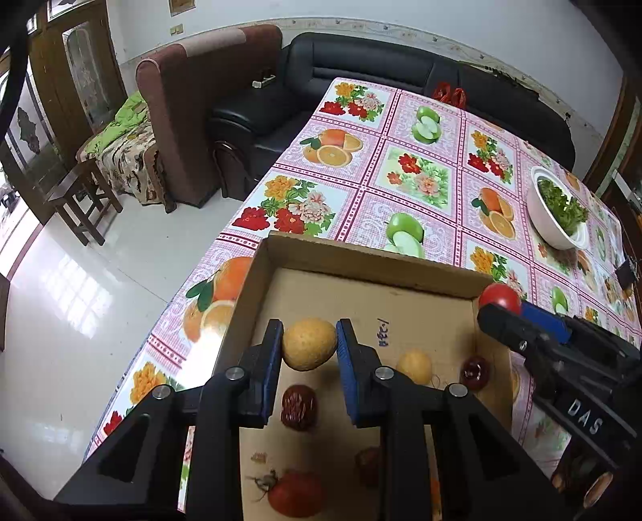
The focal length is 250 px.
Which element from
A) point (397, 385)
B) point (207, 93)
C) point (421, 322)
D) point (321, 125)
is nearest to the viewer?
point (397, 385)

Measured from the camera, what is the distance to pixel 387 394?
2.70 inches

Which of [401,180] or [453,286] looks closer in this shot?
[453,286]

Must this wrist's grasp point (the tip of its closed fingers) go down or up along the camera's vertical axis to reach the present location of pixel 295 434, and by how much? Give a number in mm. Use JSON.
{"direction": "down", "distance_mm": 80}

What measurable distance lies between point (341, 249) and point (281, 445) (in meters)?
0.146

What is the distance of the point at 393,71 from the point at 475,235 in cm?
121.6

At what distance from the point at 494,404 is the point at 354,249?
0.171 meters

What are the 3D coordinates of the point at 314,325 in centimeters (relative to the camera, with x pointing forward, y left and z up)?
(10.9, -0.3, -2.8)

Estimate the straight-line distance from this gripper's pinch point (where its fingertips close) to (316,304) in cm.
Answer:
6.1

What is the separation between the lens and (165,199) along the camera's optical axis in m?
1.257

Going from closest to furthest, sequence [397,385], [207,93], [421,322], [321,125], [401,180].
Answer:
[397,385], [421,322], [401,180], [321,125], [207,93]

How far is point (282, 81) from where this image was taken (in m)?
1.150

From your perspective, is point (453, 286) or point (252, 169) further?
point (252, 169)

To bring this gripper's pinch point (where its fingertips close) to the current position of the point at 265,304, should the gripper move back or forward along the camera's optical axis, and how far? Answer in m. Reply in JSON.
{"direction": "forward", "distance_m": 0.059}

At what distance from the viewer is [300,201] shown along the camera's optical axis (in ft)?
0.844

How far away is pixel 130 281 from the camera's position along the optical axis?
1.075 meters

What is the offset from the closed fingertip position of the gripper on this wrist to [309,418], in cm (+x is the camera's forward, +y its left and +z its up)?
(0.4, -0.1, -6.4)

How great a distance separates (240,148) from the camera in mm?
1050

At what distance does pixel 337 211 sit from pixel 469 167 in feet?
0.767

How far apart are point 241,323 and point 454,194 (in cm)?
29.0

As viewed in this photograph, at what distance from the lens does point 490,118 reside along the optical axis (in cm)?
84.5

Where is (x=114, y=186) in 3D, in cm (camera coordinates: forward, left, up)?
(138.9, 148.0, 58.1)

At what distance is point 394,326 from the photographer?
0.182 m

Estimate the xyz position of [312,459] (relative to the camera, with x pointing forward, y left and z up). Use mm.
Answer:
(126, -3, -131)

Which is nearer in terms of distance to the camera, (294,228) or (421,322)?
(421,322)

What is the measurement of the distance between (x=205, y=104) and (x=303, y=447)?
1.301 meters

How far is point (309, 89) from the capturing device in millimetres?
1106
